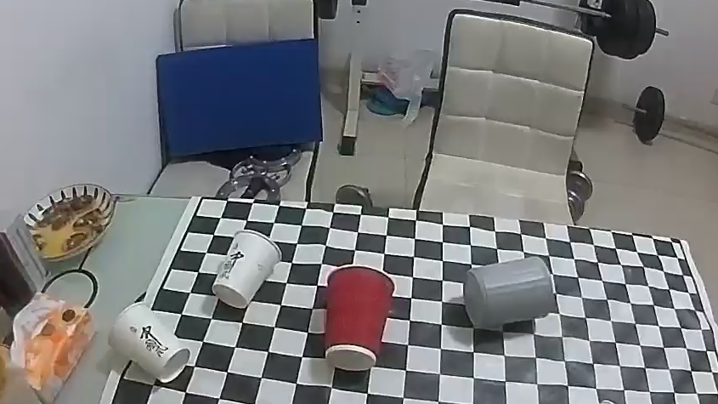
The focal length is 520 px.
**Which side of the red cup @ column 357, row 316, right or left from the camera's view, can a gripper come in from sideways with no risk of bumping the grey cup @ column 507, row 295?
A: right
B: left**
B

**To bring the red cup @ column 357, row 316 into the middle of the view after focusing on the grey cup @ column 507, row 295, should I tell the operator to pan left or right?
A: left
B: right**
A

